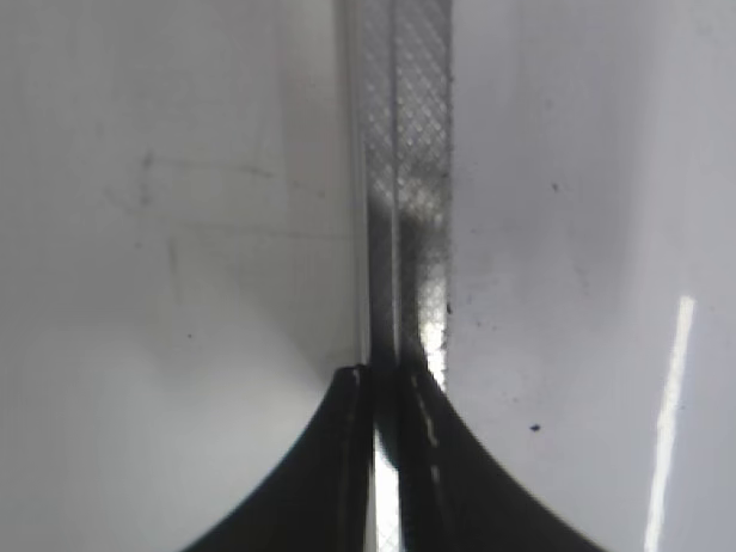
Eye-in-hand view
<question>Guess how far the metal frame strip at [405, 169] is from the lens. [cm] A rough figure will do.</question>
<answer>11 cm</answer>
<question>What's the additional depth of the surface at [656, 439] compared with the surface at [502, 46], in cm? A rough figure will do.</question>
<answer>4 cm</answer>
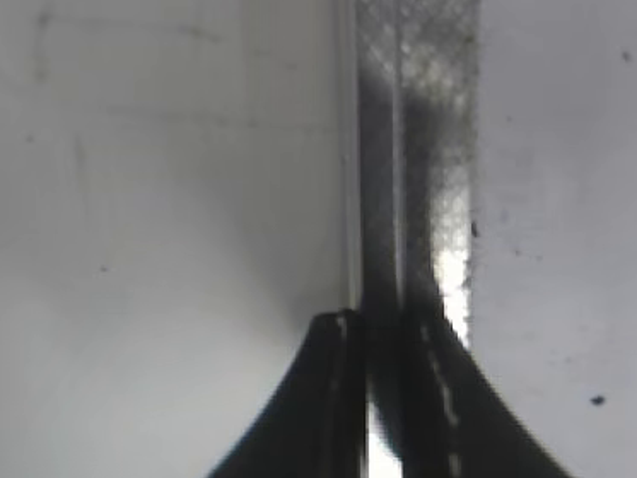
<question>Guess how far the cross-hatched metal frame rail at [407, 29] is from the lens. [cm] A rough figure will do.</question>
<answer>11 cm</answer>
